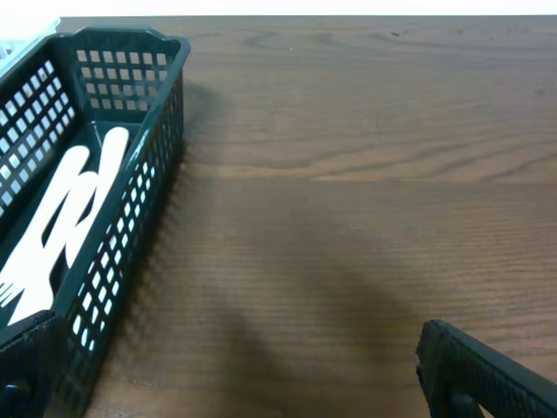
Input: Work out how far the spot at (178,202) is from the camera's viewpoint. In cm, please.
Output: 29.4 cm
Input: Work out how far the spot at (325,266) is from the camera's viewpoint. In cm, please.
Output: 26.4 cm
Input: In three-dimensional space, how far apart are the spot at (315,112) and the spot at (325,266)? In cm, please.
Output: 18.4 cm
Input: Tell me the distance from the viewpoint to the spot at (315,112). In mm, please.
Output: 386 mm
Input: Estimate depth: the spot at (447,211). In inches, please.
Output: 12.0 in
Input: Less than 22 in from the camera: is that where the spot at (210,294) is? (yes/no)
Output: yes
